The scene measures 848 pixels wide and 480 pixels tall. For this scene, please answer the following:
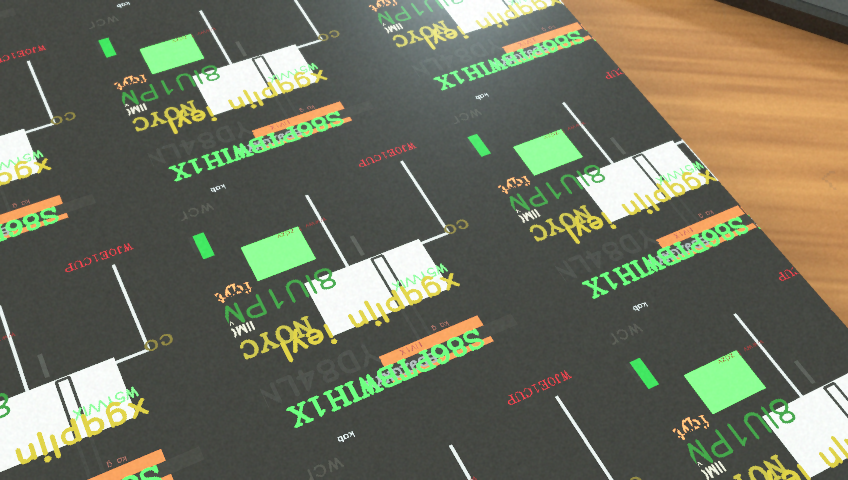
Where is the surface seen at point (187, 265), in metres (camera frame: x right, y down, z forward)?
(-0.046, 0.005, 0.203)

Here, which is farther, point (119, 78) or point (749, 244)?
point (119, 78)

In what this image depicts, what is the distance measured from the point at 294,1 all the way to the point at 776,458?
0.490 ft

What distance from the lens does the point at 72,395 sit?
0.607ft

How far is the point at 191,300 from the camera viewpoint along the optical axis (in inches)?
7.80

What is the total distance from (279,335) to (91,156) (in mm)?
60

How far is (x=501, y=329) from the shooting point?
0.197 meters

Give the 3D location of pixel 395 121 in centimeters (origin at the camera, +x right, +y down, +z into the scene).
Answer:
(-0.6, -2.6, 22.8)

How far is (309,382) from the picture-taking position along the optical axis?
0.189 m

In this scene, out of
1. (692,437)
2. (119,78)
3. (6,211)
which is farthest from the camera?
(119,78)

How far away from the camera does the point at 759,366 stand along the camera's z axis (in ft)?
0.639

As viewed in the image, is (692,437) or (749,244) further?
(749,244)

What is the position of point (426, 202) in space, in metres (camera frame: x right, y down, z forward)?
(0.001, -0.008, 0.215)

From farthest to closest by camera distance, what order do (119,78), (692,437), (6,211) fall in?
1. (119,78)
2. (6,211)
3. (692,437)

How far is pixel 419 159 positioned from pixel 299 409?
6.3cm

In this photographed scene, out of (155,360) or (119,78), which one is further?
(119,78)

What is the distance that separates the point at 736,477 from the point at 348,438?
68 millimetres

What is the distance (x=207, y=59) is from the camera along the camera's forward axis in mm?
237

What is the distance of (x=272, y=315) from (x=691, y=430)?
8.0cm

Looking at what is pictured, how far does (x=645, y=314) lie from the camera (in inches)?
7.90

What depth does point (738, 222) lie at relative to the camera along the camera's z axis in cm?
21.5

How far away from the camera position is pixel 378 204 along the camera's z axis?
0.702ft

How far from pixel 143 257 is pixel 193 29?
2.59 inches
